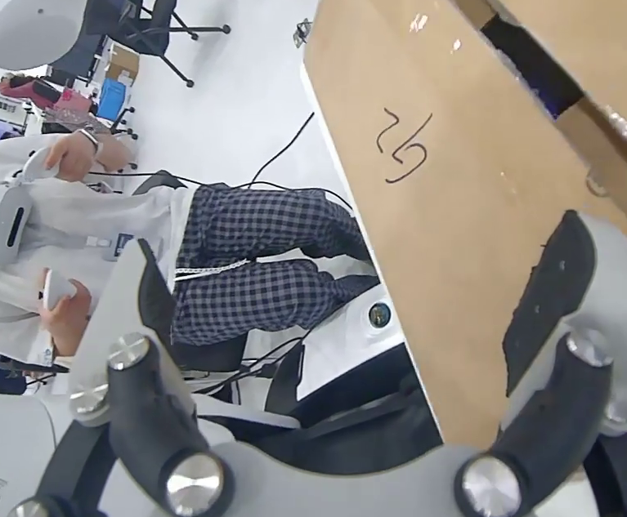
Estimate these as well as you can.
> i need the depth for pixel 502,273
150 mm
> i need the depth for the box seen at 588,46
125 mm
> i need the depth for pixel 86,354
92 mm
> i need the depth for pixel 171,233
901 mm
